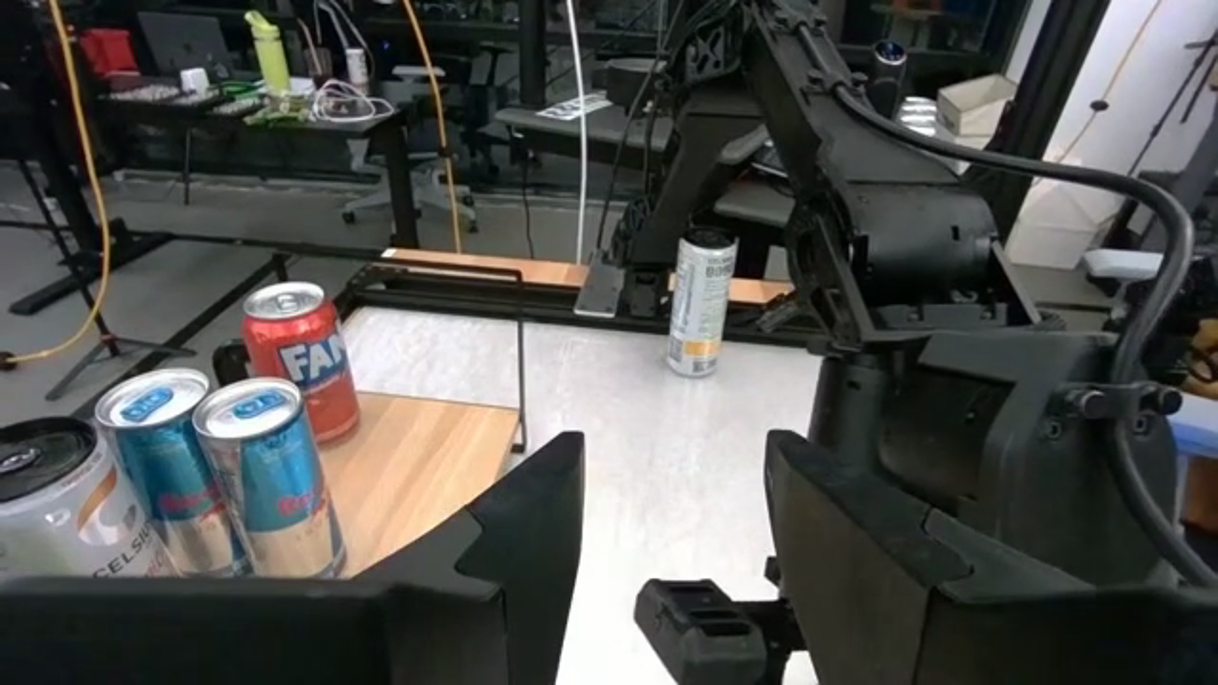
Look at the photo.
what depth is the silver can at pixel column 708, row 248 at
Roughly is fine.
Answer:
591 mm
What would a ruler say the silver can at pixel column 708, row 248 is, lengthwise? Roughly is fine.
Answer:
155 mm
How wide is the silver can at pixel column 708, row 248, so I know how far to open the claw? Roughly is fine.
Answer:
54 mm
